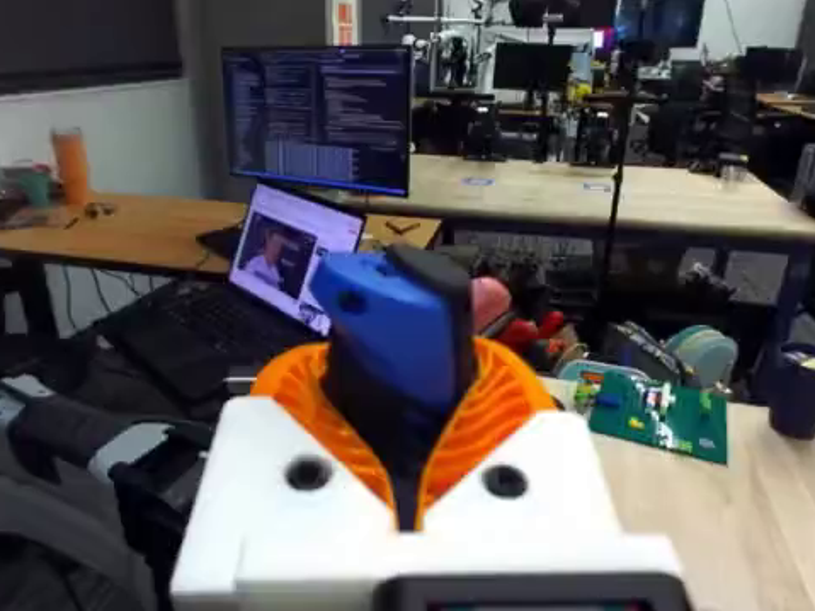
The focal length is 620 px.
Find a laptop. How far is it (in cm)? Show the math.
Position in the image: (203, 329)
Endpoints: (155, 382), (349, 209)
Apparent size = √((349 - 155)² + (382 - 209)²) = 260 px
True size ≈ 39.4 cm
Distance = focal length × true size / apparent size = 620 × 39.4 / 260 = 94.0 cm
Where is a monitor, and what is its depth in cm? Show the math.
Position in the image: (315, 99)
Endpoints: (316, 48), (316, 184)
Apparent size = 184 - 48 = 136 px
True size ≈ 34.0 cm
Distance = focal length × true size / apparent size = 620 × 34.0 / 136 = 155.0 cm
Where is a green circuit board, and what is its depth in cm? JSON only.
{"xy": [683, 426], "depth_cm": 77.8}
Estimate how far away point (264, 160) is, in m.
1.745
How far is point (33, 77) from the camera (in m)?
2.289
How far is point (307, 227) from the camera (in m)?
1.055
